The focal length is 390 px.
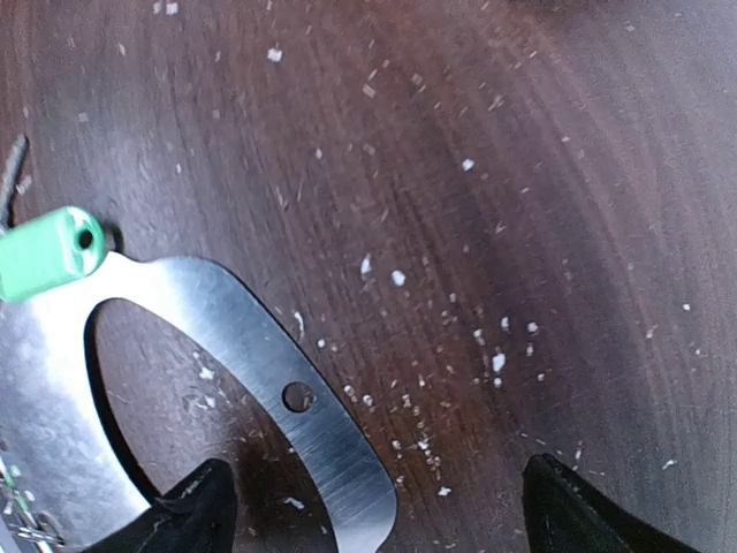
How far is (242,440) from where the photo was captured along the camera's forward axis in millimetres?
103

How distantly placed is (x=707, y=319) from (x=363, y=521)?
0.521 ft

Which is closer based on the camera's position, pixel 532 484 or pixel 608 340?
pixel 532 484

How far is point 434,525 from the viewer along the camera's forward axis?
10.7cm

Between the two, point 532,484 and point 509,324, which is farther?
point 509,324

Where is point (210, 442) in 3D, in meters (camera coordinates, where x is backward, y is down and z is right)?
(-0.101, 0.050, -0.048)

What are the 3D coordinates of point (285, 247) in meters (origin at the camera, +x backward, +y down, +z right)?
(-0.108, -0.007, -0.025)

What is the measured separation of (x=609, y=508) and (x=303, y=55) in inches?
5.85

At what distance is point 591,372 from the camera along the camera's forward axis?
11.6 cm

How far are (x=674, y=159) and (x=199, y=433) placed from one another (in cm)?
20.5

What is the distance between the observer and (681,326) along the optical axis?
4.83 inches

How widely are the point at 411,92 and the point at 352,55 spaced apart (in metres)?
0.023

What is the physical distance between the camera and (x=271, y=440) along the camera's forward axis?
0.340 ft

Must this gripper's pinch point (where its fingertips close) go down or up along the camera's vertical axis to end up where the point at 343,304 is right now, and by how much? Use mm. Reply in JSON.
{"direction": "up", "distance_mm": 46}

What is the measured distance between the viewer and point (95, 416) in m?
0.097

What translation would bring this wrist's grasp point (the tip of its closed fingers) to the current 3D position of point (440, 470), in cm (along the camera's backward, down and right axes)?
(-1.6, 0.6, 1.9)

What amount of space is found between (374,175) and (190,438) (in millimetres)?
96

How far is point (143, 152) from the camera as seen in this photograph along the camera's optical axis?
0.105 m

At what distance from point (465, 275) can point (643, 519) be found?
13.5 cm

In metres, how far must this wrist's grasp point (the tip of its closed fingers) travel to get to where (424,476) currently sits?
0.022

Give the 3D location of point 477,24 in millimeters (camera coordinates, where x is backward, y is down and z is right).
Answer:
(-121, -92, 38)

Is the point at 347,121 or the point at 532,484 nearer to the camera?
the point at 532,484

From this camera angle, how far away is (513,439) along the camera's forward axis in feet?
0.366

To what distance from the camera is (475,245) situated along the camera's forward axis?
0.114m

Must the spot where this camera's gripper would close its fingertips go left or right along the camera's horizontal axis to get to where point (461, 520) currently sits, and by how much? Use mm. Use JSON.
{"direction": "right", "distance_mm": 27}
